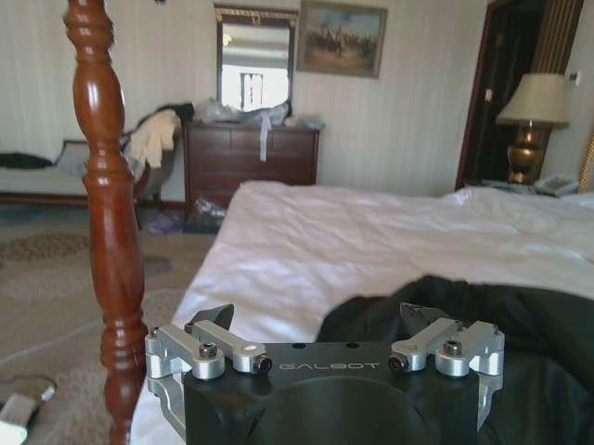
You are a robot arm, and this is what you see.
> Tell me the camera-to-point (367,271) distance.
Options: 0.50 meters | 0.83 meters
0.83 meters
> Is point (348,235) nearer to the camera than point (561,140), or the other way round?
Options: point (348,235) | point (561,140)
point (348,235)
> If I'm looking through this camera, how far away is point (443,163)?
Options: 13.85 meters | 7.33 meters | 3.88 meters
3.88 meters
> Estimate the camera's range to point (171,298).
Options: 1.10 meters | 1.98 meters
1.98 meters
